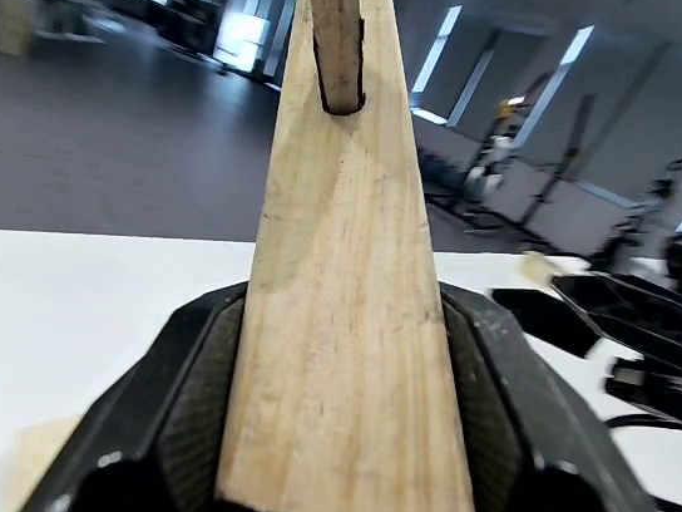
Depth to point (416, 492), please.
5.9 centimetres
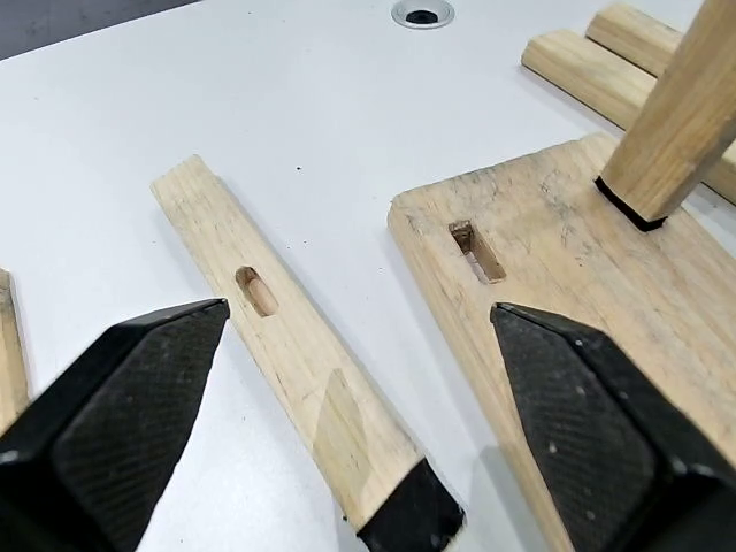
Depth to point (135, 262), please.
20.8 centimetres
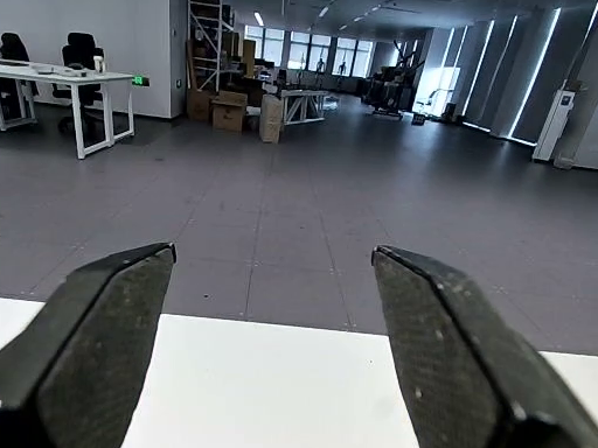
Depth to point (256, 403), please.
36.4 centimetres
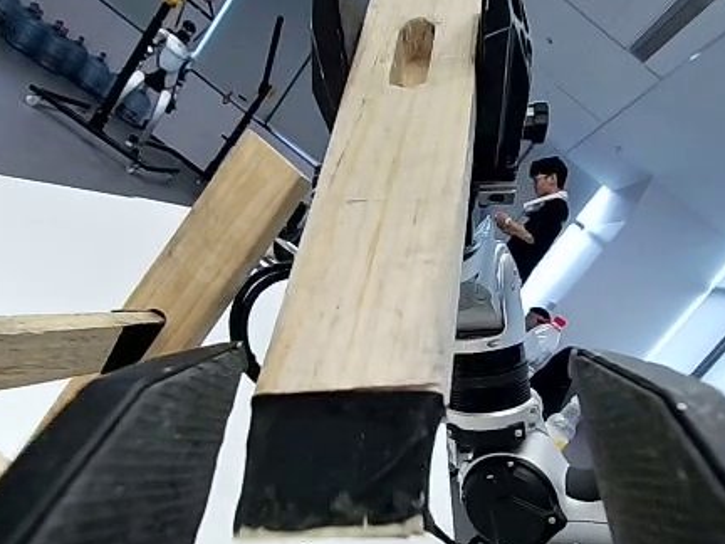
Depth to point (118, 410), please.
6.6 centimetres
